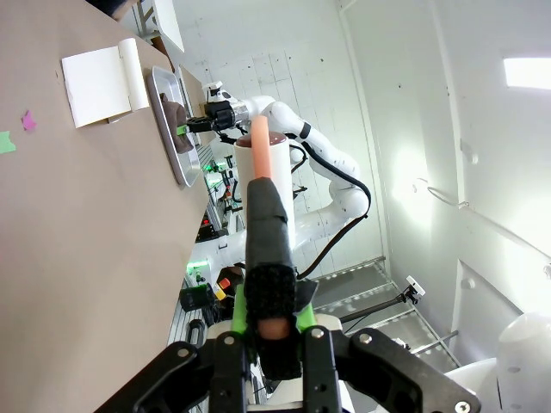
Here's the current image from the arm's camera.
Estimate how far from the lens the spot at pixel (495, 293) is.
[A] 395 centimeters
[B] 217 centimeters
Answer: [B]
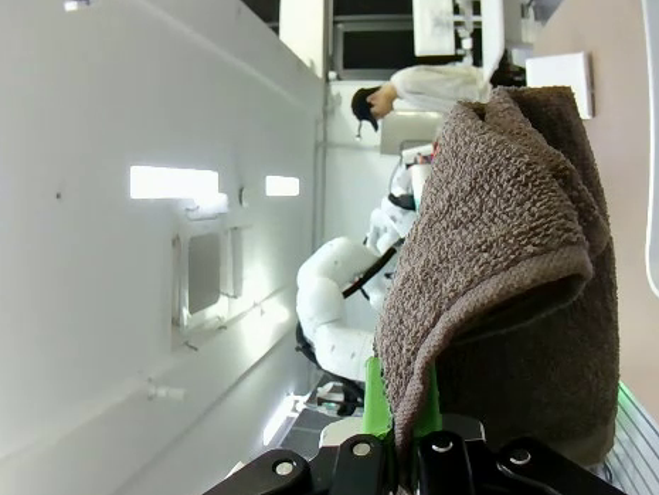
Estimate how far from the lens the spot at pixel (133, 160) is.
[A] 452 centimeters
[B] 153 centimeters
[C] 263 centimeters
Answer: [C]
